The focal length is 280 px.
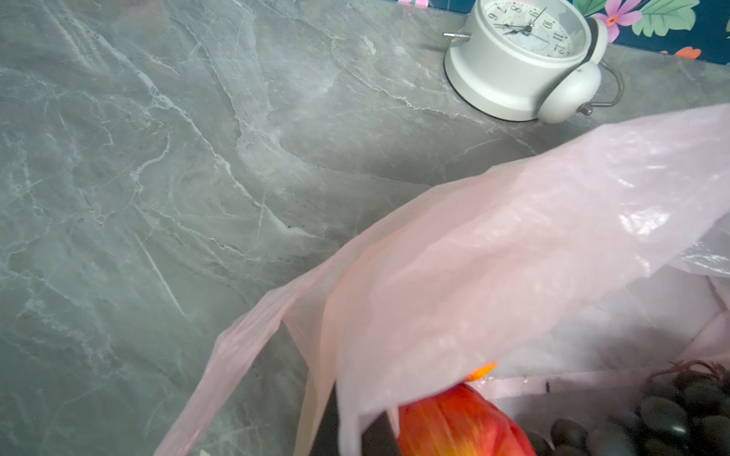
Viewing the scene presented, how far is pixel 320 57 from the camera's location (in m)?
0.26

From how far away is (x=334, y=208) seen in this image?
0.20 meters

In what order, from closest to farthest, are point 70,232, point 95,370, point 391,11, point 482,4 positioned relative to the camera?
point 95,370, point 70,232, point 482,4, point 391,11

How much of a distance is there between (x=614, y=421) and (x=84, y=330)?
0.941ft

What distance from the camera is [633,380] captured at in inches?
7.00

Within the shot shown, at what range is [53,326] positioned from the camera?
15.1 centimetres

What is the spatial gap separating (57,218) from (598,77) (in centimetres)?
40.0

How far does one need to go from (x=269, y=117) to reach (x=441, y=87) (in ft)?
0.54

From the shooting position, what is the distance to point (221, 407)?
0.15m

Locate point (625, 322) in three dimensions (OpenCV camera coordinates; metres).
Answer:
(0.178, 0.060, 0.196)

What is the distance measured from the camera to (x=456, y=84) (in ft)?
0.87

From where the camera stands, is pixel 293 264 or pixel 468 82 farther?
pixel 468 82

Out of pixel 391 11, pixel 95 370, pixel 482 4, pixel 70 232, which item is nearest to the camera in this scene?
pixel 95 370

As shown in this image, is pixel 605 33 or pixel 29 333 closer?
pixel 29 333

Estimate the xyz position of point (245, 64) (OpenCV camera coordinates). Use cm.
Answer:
(-10.7, -13.8, 24.6)

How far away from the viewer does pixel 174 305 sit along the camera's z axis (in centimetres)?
16.4

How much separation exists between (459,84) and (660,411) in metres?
0.25

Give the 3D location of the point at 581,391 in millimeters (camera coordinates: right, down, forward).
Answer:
(131, 92, 173)

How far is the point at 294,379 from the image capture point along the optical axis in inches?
6.26

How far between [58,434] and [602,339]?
31.6 cm

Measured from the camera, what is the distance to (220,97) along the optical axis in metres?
0.23

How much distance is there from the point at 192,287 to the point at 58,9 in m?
0.29

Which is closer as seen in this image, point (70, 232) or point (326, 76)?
point (70, 232)
